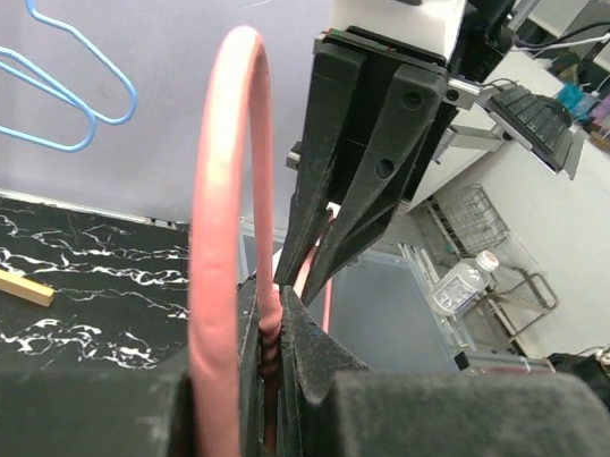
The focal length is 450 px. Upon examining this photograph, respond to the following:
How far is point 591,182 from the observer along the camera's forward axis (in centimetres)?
222.6

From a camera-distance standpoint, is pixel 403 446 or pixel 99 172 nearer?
pixel 403 446

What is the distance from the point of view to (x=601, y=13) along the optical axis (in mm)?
560

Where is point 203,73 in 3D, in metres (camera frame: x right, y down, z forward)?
(-0.145, -0.222, 0.629)

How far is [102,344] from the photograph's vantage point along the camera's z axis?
0.55 metres

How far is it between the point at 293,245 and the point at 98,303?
47.4 cm

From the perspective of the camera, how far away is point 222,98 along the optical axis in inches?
2.52

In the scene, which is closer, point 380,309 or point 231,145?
point 231,145

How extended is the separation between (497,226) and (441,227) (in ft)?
1.37

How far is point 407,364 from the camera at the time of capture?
80.4cm

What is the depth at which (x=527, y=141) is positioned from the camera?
670 mm

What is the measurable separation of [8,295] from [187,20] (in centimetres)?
42.3

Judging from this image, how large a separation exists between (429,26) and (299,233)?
10.9 cm

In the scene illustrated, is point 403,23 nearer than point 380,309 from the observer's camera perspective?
Yes

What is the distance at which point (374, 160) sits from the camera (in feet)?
0.69

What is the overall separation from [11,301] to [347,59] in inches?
21.19

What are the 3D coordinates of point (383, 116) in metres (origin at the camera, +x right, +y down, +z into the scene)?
(0.035, -0.050, 0.203)

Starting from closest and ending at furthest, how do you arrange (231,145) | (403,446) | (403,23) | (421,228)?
(403,446)
(231,145)
(403,23)
(421,228)

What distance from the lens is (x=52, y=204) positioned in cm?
67.6

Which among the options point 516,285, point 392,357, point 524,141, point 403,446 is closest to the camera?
point 403,446

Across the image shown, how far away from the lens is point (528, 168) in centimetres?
256.0

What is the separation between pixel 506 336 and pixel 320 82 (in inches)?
97.73

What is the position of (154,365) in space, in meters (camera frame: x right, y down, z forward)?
(-0.197, 0.180, 0.566)
